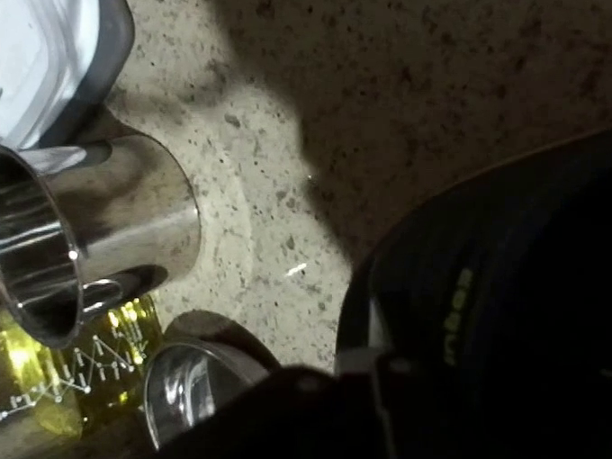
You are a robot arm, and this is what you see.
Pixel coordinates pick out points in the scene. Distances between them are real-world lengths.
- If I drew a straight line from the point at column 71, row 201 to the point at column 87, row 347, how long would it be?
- Somewhere around 112 mm.
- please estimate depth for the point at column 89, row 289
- About 313 mm.
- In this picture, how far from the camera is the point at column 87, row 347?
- That's 381 mm.
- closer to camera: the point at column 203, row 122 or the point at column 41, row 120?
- The point at column 203, row 122 is the nearer one.
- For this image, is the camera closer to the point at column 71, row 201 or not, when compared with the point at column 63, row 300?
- Yes.
